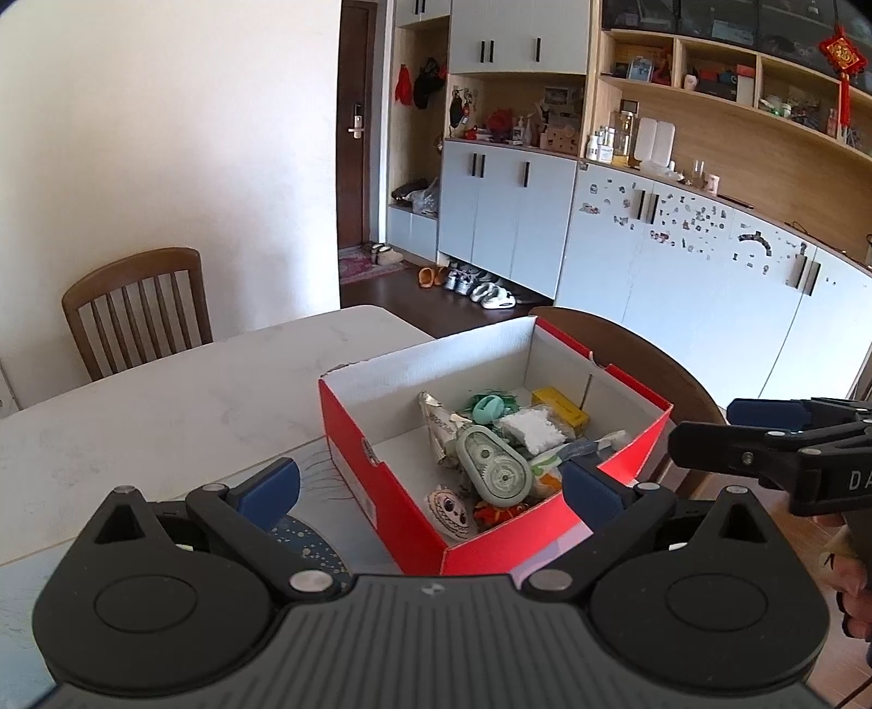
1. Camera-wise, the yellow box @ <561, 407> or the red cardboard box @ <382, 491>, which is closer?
The red cardboard box is closest.
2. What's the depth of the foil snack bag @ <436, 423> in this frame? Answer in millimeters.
Depth: 412 millimeters.
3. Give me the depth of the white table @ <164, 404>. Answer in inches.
The white table @ <164, 404> sits about 18.2 inches away.
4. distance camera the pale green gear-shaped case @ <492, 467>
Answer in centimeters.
34.8 centimeters or so.
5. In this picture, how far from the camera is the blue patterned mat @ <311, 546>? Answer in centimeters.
I'd estimate 32.8 centimeters.
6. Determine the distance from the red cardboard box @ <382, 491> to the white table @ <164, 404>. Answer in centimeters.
Roughly 36.8 centimeters in a straight line.
